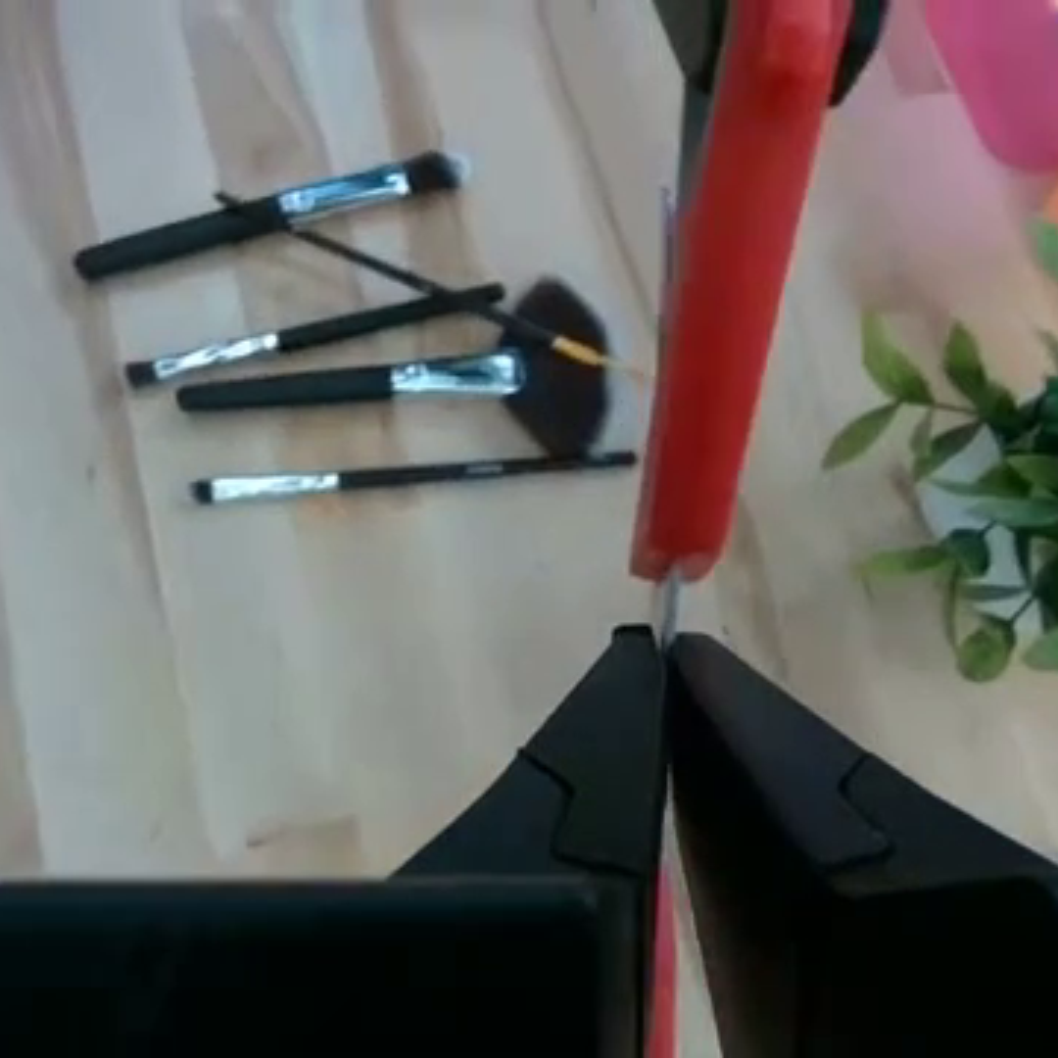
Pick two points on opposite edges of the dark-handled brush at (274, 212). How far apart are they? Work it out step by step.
Actual size ≈ 14.4 cm
Endpoints: (73, 264), (466, 164)
Size in the image = √((466 − 73)² + (264 − 164)²) = 406 px
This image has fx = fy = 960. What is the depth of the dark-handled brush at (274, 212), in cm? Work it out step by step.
Distance from the camera = focal length × actual size ÷ size in the image = 960 × 14.4 ÷ 406 = 34.0 cm
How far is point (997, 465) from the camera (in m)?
0.27
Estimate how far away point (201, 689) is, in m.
0.30
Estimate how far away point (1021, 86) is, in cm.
38.0
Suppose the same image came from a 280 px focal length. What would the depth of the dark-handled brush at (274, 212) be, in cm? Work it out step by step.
Distance from the camera = focal length × actual size ÷ size in the image = 280 × 14.4 ÷ 406 = 9.9 cm
